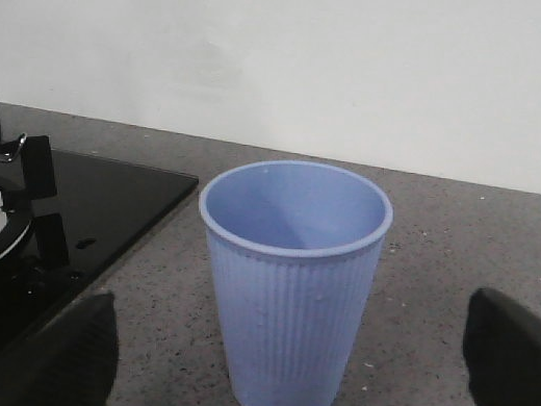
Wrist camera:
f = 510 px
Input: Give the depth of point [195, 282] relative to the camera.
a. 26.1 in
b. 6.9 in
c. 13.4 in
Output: c. 13.4 in
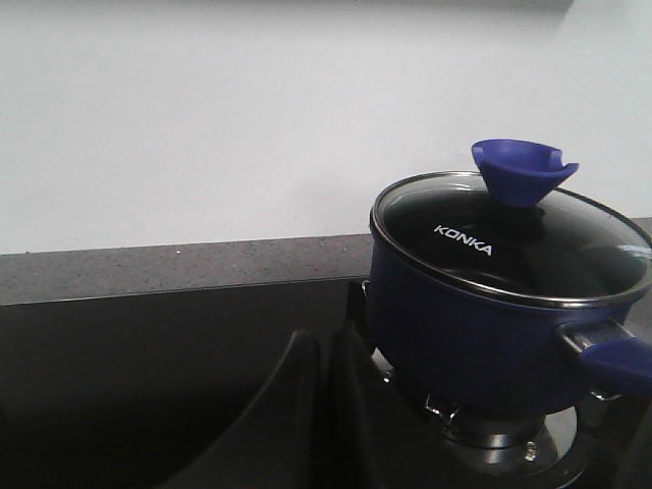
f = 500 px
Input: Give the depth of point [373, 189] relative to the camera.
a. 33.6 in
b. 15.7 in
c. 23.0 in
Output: c. 23.0 in
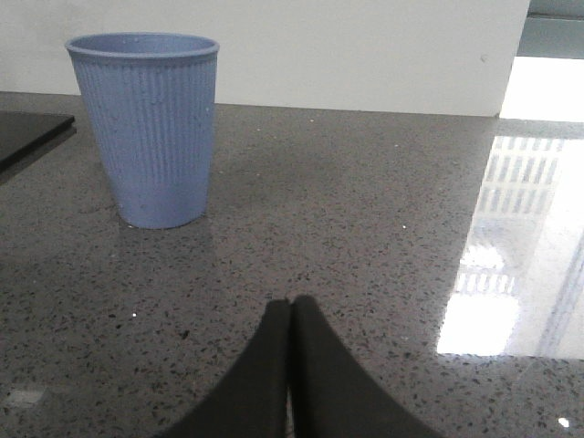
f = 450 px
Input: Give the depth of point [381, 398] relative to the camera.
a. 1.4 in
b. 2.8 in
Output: b. 2.8 in
